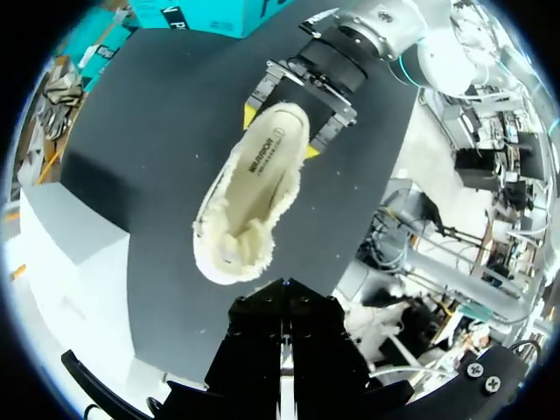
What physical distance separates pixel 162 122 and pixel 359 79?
275 mm

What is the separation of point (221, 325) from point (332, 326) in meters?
0.31

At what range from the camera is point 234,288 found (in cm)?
28.7

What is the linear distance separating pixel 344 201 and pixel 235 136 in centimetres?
20.5

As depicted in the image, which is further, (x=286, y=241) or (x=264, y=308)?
(x=286, y=241)

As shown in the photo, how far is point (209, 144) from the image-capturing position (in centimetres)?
24.1

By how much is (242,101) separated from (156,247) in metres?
0.27

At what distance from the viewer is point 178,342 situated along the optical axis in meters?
0.28

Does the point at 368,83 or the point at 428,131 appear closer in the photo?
the point at 368,83

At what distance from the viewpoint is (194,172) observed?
0.798ft

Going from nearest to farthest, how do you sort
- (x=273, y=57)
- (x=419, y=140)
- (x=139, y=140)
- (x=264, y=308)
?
1. (x=264, y=308)
2. (x=139, y=140)
3. (x=273, y=57)
4. (x=419, y=140)

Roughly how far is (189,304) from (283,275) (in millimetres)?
183

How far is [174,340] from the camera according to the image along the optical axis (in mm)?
276

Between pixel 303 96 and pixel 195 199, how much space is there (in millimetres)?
235

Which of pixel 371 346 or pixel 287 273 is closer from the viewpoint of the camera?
pixel 287 273

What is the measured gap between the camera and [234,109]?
239 millimetres

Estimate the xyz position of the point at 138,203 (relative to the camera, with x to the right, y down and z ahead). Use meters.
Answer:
(-0.233, -0.019, 0.226)

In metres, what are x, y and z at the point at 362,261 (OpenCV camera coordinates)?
(0.483, 0.285, 1.062)

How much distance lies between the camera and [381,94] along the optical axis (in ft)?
0.94

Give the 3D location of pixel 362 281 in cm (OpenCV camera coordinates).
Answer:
(41.8, 35.4, 89.4)

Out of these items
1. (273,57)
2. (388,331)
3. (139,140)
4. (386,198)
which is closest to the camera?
(139,140)

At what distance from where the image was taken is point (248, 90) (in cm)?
23.6

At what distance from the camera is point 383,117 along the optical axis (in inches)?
11.62
